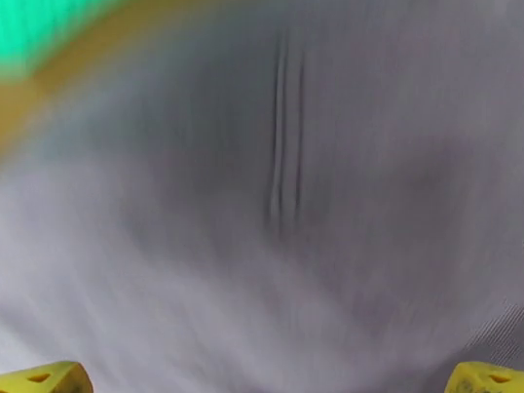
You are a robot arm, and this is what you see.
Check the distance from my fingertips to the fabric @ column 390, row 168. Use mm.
90 millimetres
